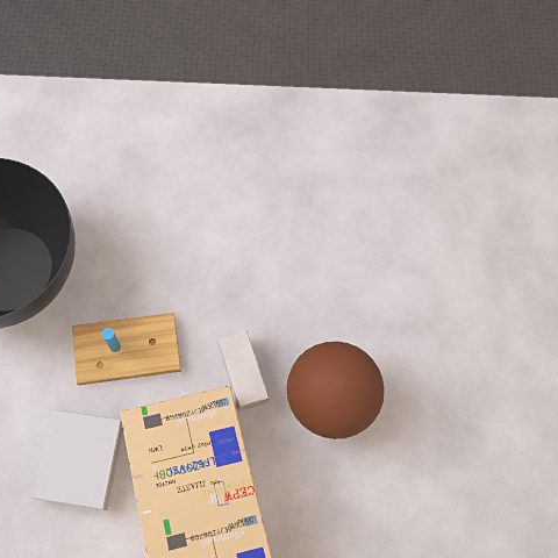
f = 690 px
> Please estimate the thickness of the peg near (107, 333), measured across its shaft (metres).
0.009 m
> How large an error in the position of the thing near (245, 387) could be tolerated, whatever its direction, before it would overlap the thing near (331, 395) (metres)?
0.013 m
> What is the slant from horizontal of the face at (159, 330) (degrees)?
0 degrees
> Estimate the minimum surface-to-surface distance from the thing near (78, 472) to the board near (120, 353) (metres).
0.022 m
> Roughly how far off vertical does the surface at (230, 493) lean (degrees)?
90 degrees
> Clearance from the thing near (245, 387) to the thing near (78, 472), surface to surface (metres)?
0.081 m
